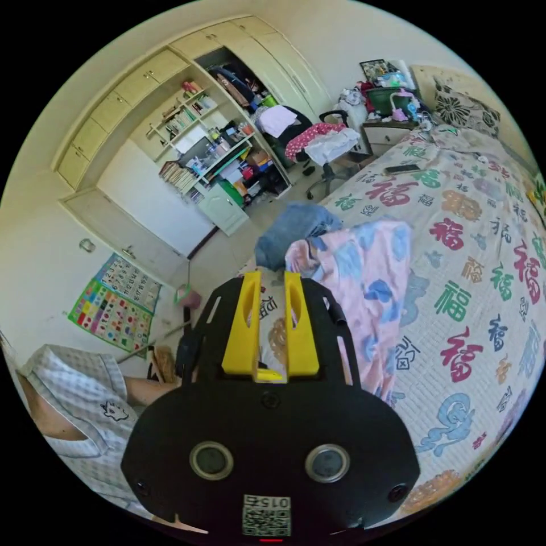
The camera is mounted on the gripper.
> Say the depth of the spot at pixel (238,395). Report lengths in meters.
around 0.045 meters
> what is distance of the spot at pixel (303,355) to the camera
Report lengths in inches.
around 2.6 inches
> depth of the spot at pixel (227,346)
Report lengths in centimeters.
around 6.8 centimeters
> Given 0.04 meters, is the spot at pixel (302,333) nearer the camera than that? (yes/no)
no
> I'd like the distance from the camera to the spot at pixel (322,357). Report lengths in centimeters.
around 6.4 centimeters
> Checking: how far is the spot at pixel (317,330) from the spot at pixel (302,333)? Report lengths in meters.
around 0.008 meters
